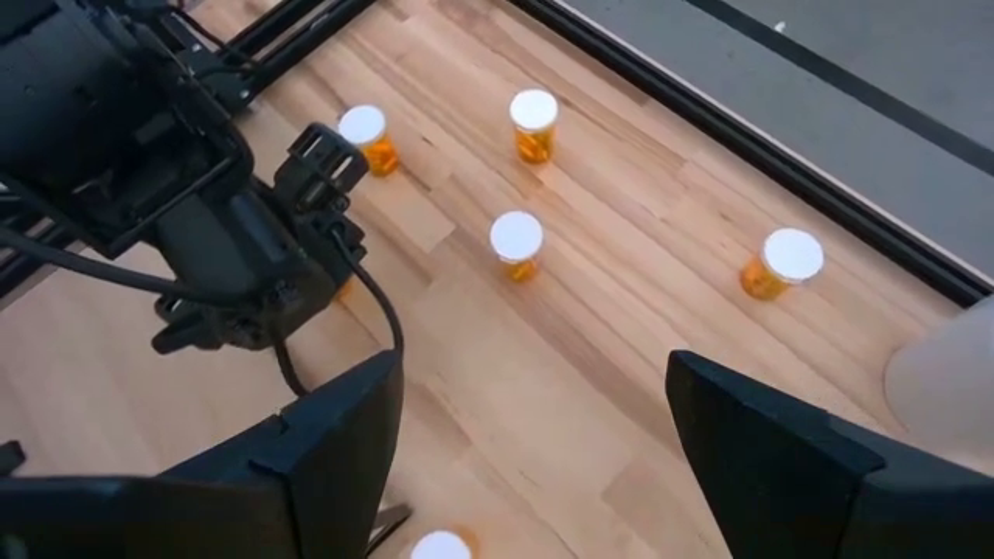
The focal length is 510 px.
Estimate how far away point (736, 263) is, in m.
0.475
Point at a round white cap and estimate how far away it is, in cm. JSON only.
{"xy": [516, 232], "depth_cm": 43.5}
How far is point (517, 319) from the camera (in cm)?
47.7
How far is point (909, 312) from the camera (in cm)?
44.3
